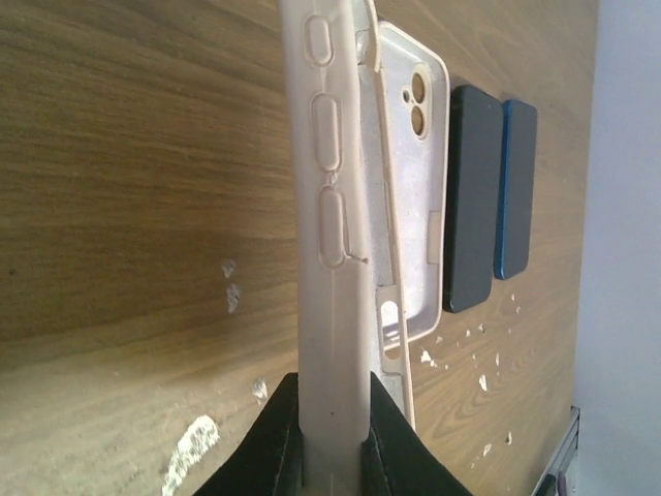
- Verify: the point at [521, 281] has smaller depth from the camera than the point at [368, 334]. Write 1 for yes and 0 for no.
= 0
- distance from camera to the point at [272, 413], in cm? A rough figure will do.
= 7
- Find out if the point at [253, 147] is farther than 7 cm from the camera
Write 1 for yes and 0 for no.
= 1
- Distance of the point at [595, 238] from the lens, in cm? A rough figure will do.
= 66
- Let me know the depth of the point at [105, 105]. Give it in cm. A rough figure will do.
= 10
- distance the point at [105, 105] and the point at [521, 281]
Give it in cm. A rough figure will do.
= 39
